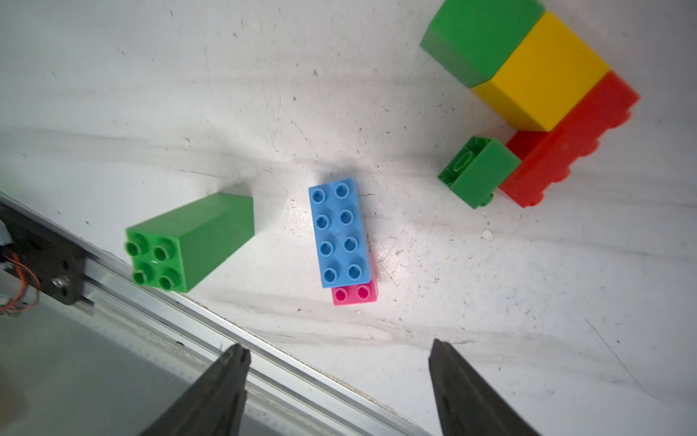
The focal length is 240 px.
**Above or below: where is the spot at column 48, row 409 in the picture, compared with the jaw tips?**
Below

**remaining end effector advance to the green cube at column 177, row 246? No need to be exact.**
4 cm

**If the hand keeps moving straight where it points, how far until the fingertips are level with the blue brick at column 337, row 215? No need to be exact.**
8 cm

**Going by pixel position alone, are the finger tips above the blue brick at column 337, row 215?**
No

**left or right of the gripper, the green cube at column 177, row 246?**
Left

